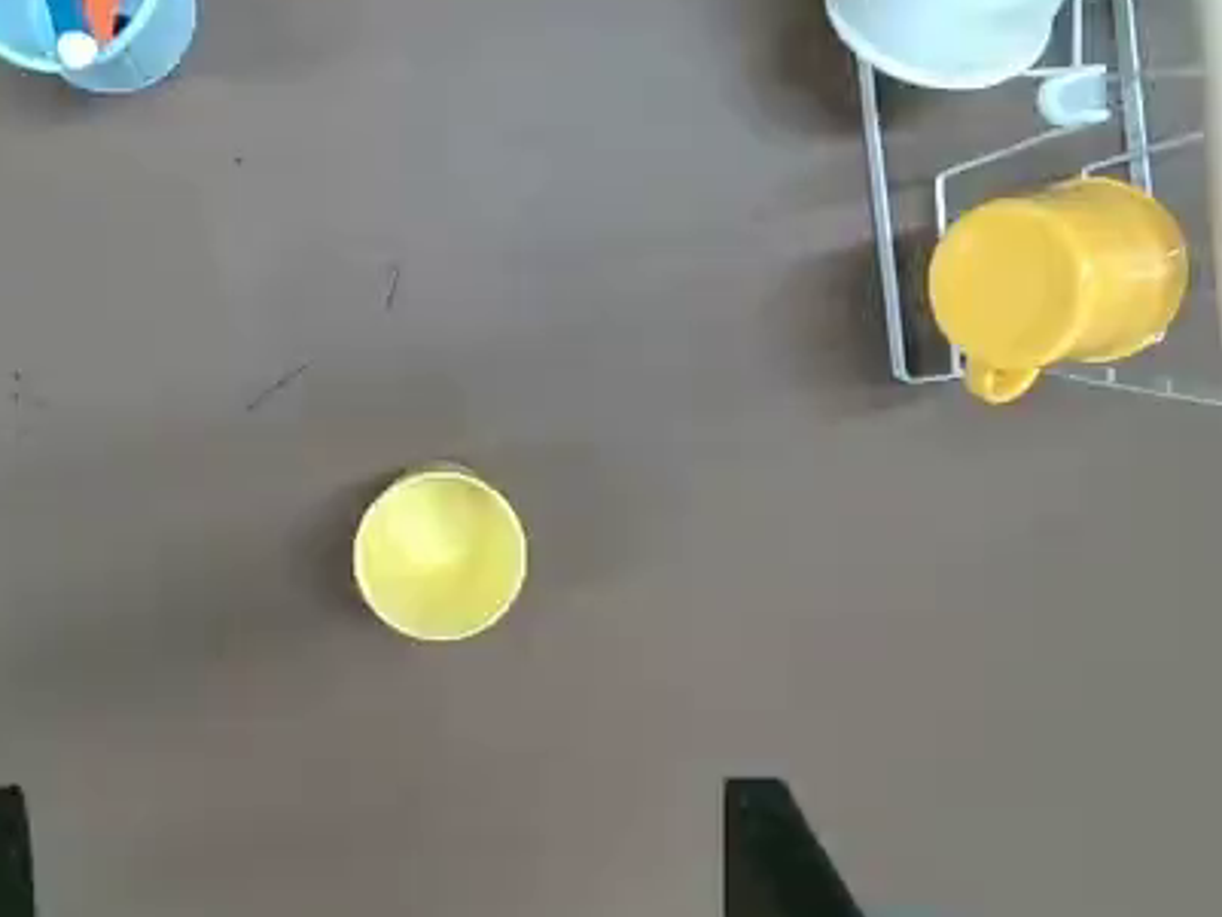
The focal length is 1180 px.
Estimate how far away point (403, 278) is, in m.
0.585
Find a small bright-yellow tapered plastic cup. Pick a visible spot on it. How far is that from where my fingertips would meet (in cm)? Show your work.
Where the fingertips would meet: pixel (387, 787), depth ~ 15.6 cm
Small bright-yellow tapered plastic cup: pixel (437, 552), depth ~ 57.1 cm
Forward = object depth - fingertip depth = 57.1 - 15.6 = 41.5 cm
Right of the fingertips ~ 0.1 cm
Down from the fingertips ~ 3.2 cm
Total distance = sqrt(forward**2 + right**2 + down**2) = sqrt(41.5**2 + 0.1**2 + 3.2**2) = 41.6 cm
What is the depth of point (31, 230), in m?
0.579
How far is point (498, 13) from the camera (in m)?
0.570
